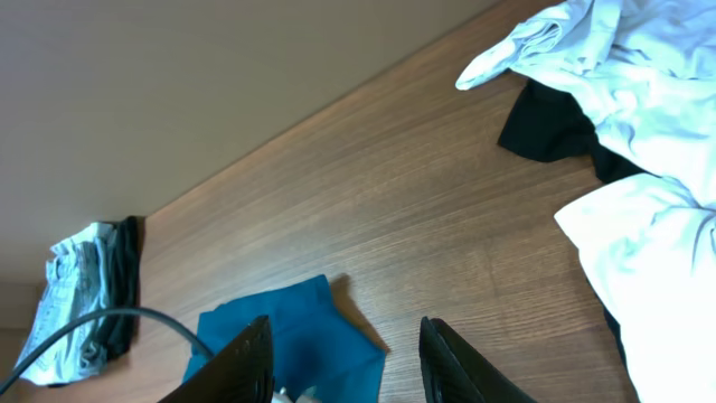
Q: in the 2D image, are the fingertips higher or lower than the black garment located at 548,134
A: Lower.
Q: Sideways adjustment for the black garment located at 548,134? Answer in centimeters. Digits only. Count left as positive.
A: -20
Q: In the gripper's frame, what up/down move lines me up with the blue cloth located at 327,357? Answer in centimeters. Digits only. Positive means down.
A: 27
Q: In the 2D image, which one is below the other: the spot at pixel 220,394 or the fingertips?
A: The spot at pixel 220,394.
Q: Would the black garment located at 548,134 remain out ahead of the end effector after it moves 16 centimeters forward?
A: Yes.
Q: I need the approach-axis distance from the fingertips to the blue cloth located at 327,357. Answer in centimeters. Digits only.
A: 24
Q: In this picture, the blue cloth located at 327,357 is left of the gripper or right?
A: left
